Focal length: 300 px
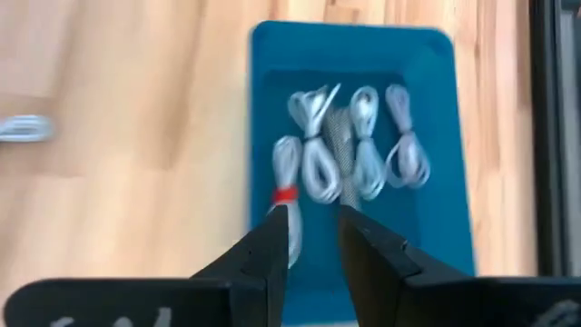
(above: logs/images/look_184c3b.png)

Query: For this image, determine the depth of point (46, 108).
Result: 29.5 centimeters
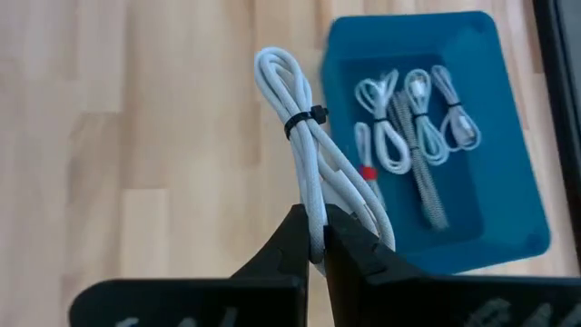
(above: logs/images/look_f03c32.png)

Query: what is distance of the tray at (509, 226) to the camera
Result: 33.5 centimeters
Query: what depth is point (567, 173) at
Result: 37.8 centimeters
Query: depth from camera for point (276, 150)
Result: 32.2 centimeters
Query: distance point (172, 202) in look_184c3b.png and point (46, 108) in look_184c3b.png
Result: 16.1 centimeters
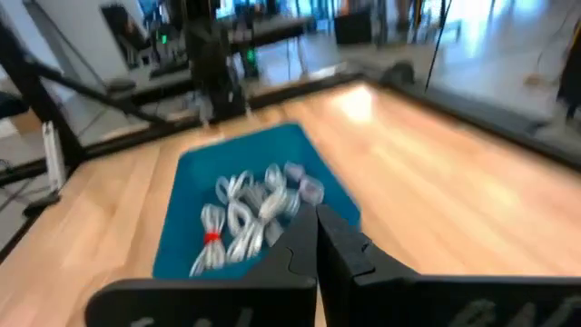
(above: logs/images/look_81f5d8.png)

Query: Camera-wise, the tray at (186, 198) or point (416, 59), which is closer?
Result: The tray at (186, 198)
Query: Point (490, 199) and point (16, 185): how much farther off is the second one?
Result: 31.5 centimeters
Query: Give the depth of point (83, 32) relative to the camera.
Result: 457.6 centimeters
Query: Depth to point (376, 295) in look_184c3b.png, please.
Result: 7.3 centimeters
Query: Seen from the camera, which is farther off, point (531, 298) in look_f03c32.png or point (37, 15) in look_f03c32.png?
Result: Point (37, 15) in look_f03c32.png
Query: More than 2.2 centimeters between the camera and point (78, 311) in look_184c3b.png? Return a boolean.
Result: True
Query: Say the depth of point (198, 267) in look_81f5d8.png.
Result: 31.5 centimeters
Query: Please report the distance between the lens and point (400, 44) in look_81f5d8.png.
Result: 429.9 centimeters
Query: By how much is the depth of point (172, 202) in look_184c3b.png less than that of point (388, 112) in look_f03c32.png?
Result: 4.9 centimeters
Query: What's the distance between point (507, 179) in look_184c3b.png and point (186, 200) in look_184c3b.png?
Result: 34.7 centimeters
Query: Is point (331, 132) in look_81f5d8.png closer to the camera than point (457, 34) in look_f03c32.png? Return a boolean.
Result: False
